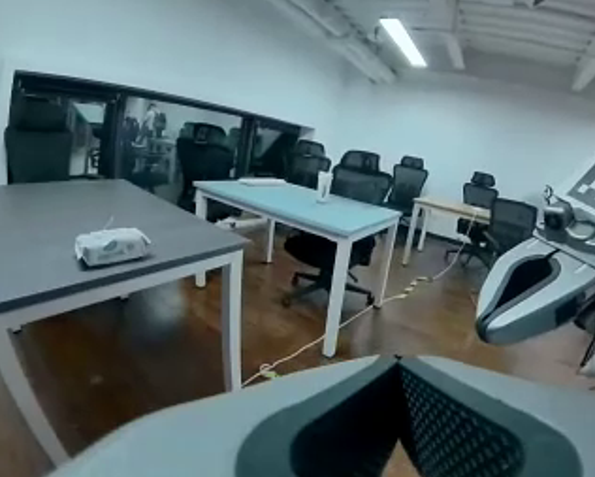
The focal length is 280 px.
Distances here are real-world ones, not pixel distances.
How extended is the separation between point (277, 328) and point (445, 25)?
300.3 cm

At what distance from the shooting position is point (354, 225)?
1.330 meters

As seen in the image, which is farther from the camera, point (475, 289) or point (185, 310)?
point (475, 289)

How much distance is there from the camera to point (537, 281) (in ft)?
0.629

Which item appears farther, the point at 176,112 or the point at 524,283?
the point at 176,112

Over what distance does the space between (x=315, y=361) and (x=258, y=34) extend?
3.003 metres

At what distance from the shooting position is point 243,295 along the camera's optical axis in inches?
79.37

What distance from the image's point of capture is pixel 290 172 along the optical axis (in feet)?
9.683

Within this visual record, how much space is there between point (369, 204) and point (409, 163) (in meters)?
2.002

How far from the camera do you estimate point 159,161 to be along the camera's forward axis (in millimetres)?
2606

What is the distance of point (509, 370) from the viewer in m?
1.285

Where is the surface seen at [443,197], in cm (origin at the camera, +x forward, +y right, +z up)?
(340.9, 192.4, 55.8)

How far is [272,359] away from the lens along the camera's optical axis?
1.452 metres

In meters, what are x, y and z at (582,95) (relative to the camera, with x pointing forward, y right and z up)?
(2.042, 3.343, 1.798)

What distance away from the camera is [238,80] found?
270.5 cm

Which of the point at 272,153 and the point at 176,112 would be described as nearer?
the point at 176,112

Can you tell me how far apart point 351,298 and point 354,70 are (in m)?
3.647

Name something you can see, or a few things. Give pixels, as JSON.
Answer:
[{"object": "grey rectangular table", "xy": [31, 257]}]
